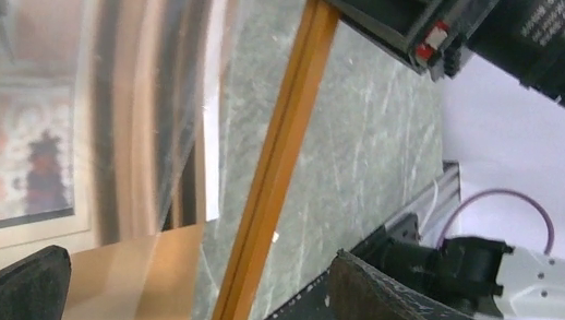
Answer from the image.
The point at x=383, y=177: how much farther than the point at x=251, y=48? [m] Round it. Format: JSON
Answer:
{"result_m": 0.22}
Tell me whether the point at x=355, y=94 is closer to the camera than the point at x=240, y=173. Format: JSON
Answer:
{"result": false}
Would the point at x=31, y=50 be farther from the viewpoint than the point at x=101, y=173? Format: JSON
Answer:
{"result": false}
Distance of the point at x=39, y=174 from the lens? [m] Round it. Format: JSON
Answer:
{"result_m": 0.26}
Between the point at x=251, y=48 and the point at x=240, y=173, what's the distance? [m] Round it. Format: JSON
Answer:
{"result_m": 0.11}
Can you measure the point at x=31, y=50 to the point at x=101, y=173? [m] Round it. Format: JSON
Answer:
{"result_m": 0.08}
